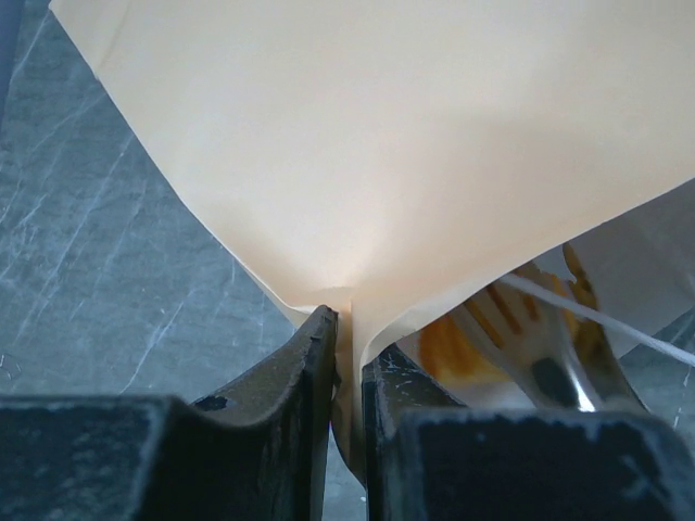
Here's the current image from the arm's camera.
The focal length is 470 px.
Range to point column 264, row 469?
Maybe 4.8 centimetres.

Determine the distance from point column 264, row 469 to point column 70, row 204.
37.8 centimetres

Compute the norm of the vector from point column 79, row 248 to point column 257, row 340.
My estimate is 16.3 centimetres.

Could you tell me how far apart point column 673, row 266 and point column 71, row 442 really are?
Roughly 26.7 centimetres.

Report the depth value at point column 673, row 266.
Depth: 22.7 centimetres.

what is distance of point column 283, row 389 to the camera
Point column 283, row 389 sits about 8.2 centimetres away.

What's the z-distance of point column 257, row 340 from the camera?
Maybe 30.9 centimetres.

